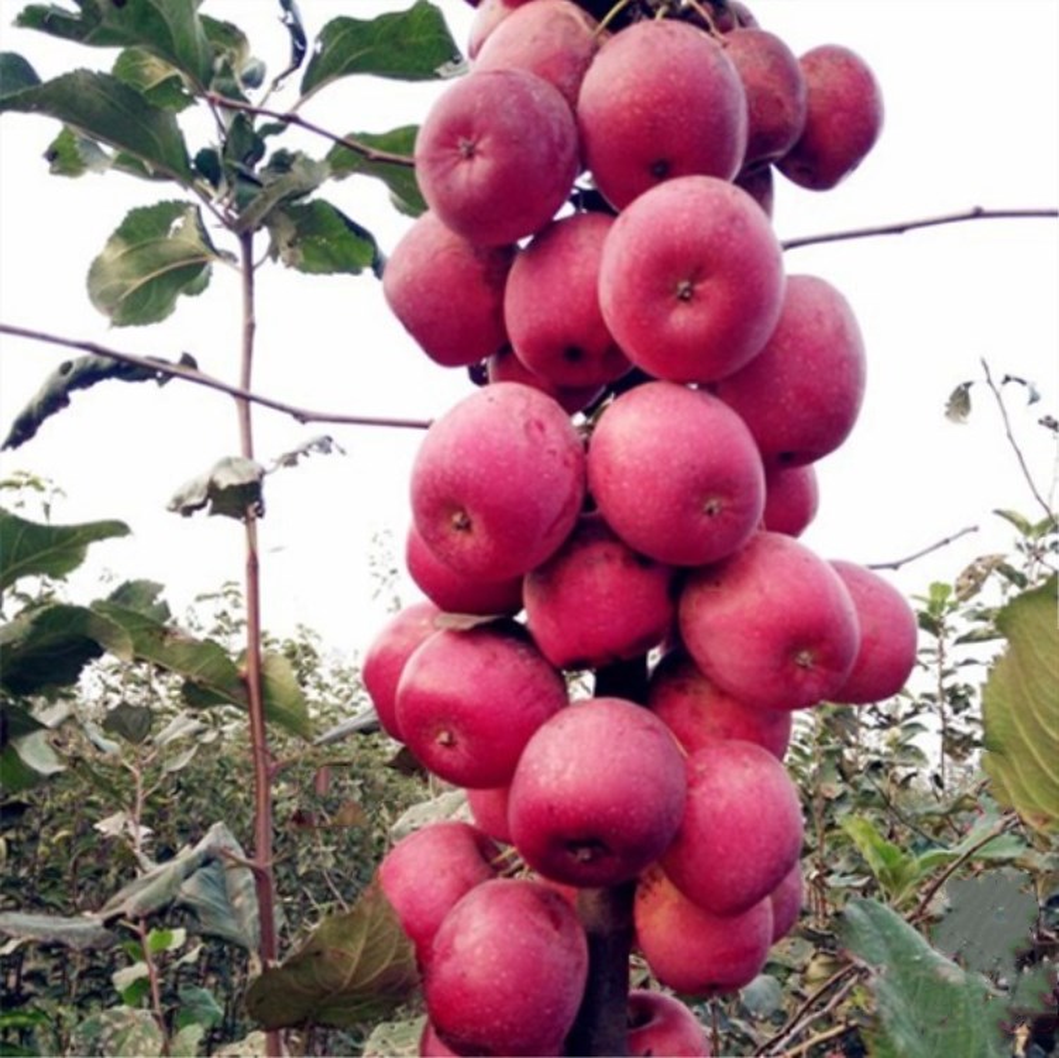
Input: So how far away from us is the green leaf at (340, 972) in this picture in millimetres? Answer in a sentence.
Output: The green leaf at (340, 972) sits about 858 mm away.
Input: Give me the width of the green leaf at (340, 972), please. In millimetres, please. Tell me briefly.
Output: 46 mm, roughly.
